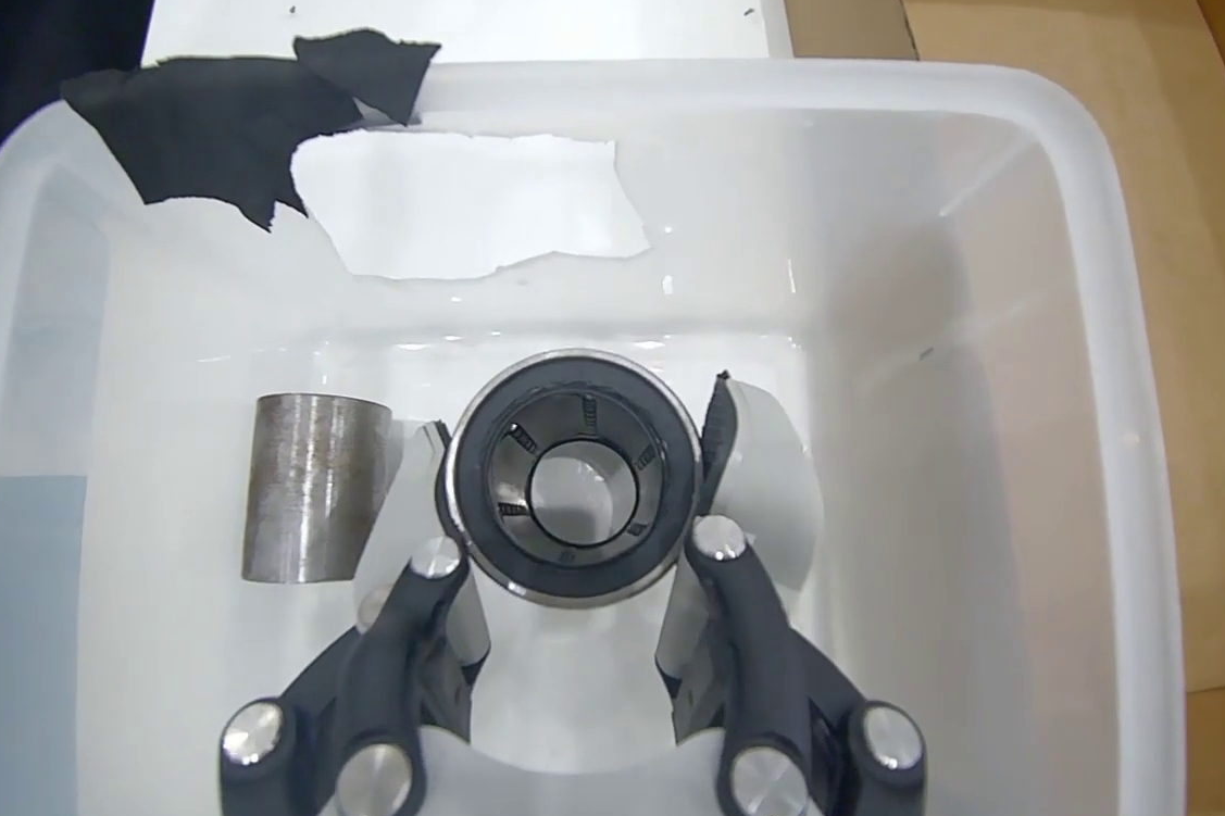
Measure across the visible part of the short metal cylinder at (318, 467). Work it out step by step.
True size: about 5.0 cm
Edge pixels: (308, 581), (325, 394)
Size in the image = sqrt((325 - 308)^2 + (581 - 394)^2) = 188 px
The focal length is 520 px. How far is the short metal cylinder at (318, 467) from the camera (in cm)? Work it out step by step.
Distance from the camera = focal length * true size / size in the image = 520 * 5.0 / 188 = 13.8 cm
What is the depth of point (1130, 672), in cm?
7.2
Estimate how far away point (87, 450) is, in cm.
10.4
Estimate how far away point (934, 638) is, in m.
0.118
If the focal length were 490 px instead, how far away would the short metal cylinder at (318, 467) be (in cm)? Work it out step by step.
Distance from the camera = focal length * true size / size in the image = 490 * 5.0 / 188 = 13.0 cm
